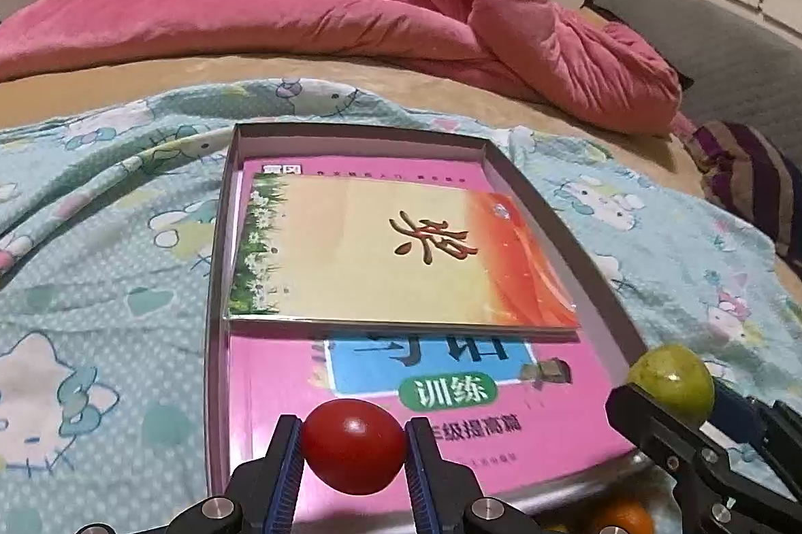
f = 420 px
Side to side, the width of the tomato @ x=353, y=443 is about 2.8 cm.
Along the camera's viewing axis, the blanket @ x=477, y=19 is 56.2 cm out.
The nearer to the camera, of the green fruit @ x=670, y=372 and the tomato @ x=353, y=443, is the tomato.
